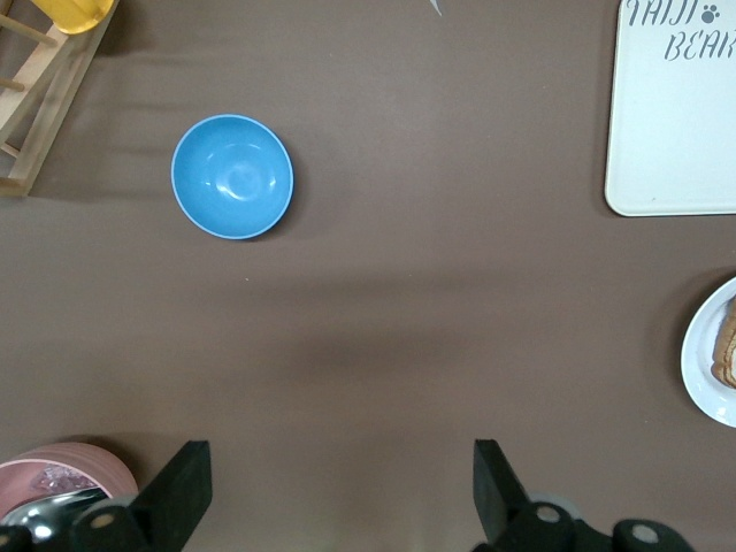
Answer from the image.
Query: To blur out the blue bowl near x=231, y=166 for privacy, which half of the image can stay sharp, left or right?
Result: right
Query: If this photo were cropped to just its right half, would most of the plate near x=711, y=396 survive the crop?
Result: yes
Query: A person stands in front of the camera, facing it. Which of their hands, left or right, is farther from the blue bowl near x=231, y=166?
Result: left
